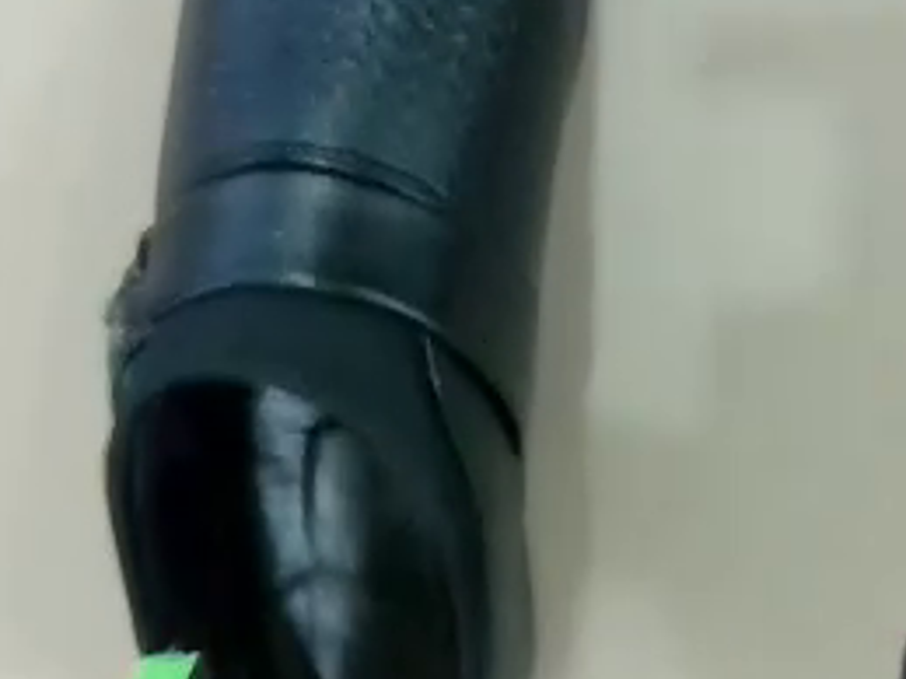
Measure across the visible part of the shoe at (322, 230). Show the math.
Actual span ≈ 7.0 cm
Edge pixels: (156, 216), (540, 249)
Apparent span = √((540 - 156)² + (249 - 216)²) = 385 px
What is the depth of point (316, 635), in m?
0.219
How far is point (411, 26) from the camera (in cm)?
21.6
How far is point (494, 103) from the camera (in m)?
0.224
